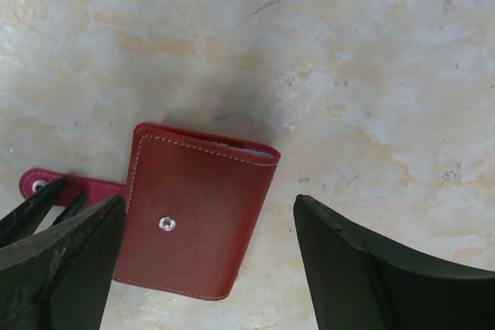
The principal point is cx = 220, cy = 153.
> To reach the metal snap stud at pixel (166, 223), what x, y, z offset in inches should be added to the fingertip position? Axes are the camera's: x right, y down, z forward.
(-1.0, 0.7, 1.2)
